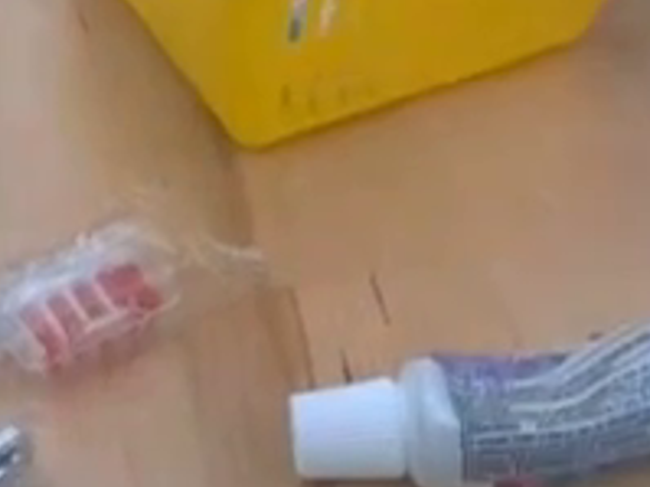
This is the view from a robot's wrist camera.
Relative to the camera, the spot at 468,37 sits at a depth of 0.262 m.
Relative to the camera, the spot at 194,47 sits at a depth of 0.250 m.
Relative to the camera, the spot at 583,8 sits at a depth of 0.274 m.
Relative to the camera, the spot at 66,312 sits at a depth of 0.213 m.
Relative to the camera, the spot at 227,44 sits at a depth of 0.228 m.
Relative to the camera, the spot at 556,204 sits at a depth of 0.247 m.
